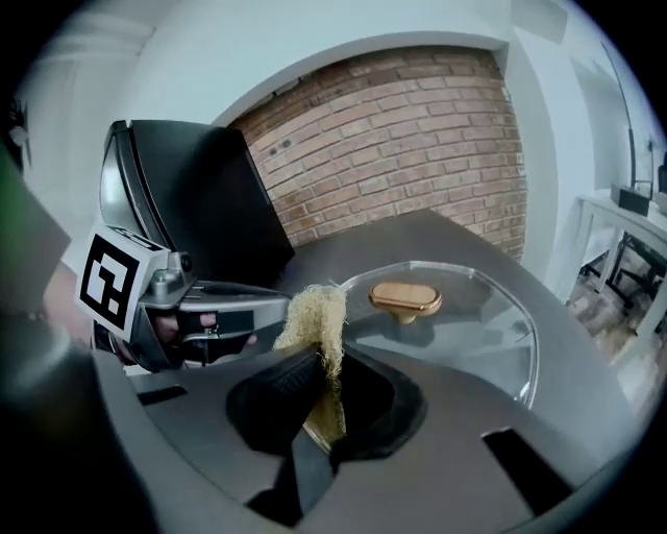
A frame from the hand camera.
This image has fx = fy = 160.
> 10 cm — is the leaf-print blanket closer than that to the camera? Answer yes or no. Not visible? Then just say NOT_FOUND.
NOT_FOUND
